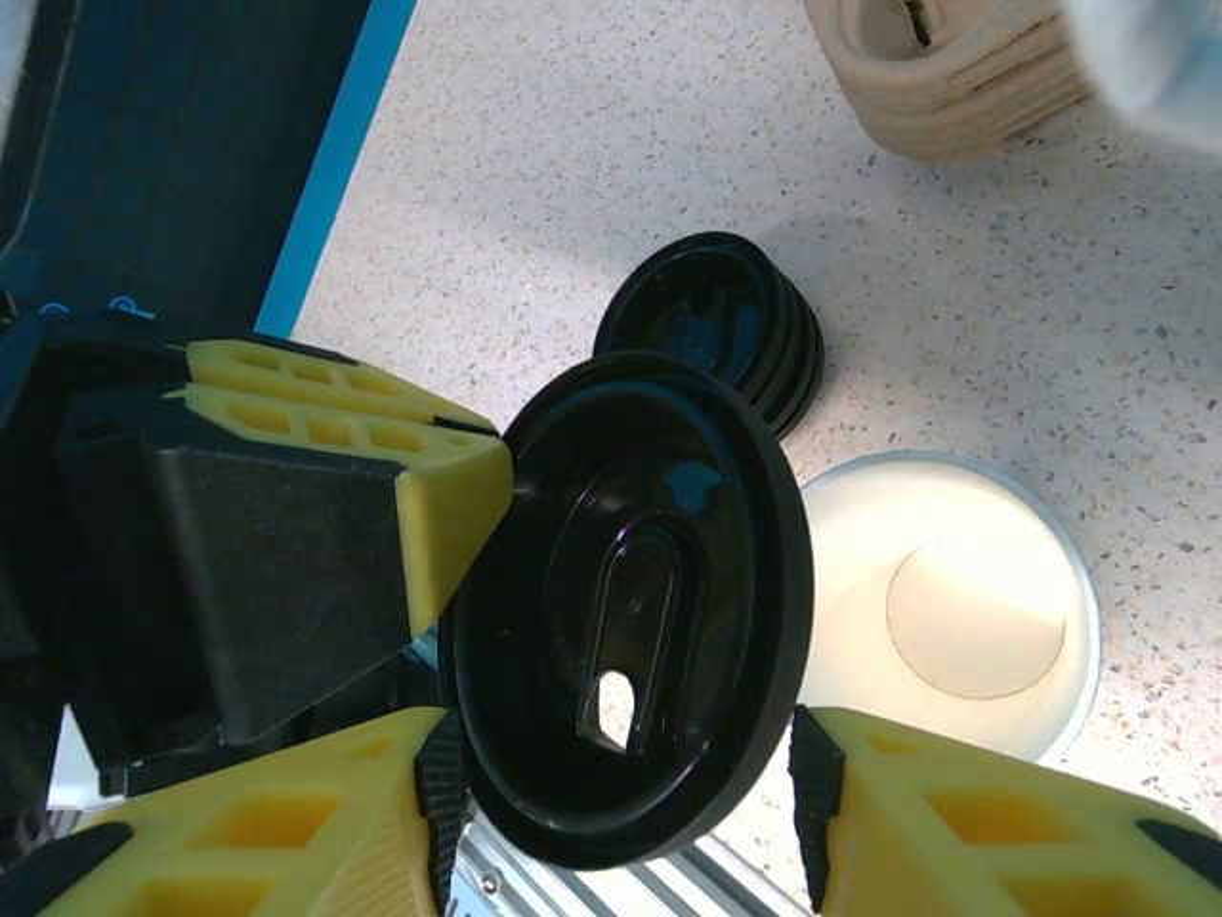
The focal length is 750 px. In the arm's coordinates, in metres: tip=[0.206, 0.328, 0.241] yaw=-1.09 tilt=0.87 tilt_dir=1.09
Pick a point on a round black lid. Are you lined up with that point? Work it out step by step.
Round black lid: at (646, 558)
Where the gripper would land if it went straight down: (715, 724)
Offset right in the picture ≈ -0.025 m
Offset up in the picture ≈ 0.028 m
Picture right, in the arm's axes = (cos(yaw), sin(yaw)) = (cos(-1.09), sin(-1.09)) = (0.462, -0.887)
Picture up, in the arm's axes = (-sin(yaw), cos(yaw)) = (0.887, 0.462)
Move = offset right * picture right + offset up * picture up = -0.025 * (0.462, -0.887) + 0.028 * (0.887, 0.462) = (0.013, 0.035) m
New position = tip + move = (0.206, 0.328) + (0.013, 0.035) = (0.219, 0.363) m
Length of the move = sqrt(0.013^2 + 0.035^2) = 0.037 m
Lined up (within 0.02 m)? 0.037 >= 0.02, so no
